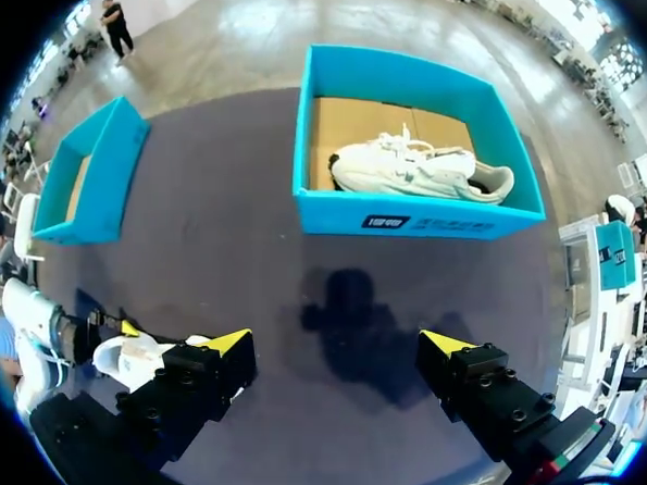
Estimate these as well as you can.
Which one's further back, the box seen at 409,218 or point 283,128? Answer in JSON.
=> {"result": "point 283,128"}
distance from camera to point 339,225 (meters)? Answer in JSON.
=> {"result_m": 0.307}
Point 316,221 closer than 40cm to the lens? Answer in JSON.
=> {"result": true}
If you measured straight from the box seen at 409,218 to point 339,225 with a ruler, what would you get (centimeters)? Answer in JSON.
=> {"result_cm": 9.3}
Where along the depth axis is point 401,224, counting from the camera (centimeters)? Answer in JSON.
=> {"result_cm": 29.3}
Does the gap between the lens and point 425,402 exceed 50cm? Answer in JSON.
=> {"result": false}
